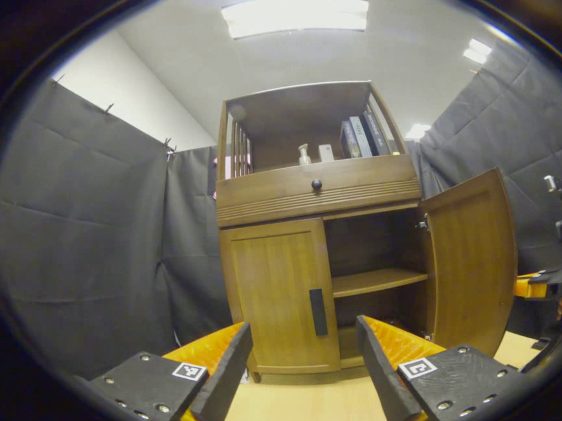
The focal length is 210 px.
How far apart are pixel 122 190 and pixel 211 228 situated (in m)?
0.694

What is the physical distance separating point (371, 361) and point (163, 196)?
1654 millimetres

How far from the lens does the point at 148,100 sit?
173.2 centimetres

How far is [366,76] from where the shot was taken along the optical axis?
2083 millimetres

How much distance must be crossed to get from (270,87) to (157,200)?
226.7cm

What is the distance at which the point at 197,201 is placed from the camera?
141.7 cm

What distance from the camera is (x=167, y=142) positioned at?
5.232 feet

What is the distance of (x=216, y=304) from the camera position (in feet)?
3.938

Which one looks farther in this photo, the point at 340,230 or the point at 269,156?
the point at 269,156

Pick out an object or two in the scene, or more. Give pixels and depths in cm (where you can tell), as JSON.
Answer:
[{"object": "table", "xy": [307, 411]}, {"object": "small bottle", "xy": [304, 155], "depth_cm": 97.4}, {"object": "shelf", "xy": [379, 280], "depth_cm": 58.0}, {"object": "shoe cabinet", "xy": [314, 191], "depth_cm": 60.9}]

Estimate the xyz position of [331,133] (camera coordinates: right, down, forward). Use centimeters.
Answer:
(28.4, -51.6, 111.0)

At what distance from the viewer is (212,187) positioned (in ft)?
4.778

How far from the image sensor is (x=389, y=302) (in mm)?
806

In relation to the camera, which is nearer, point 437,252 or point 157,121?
point 437,252

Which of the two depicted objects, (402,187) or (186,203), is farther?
(186,203)

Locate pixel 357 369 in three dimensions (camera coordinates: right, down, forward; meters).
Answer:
(0.237, 0.592, 0.449)

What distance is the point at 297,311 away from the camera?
54.2 centimetres

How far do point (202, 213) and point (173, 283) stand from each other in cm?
60.5
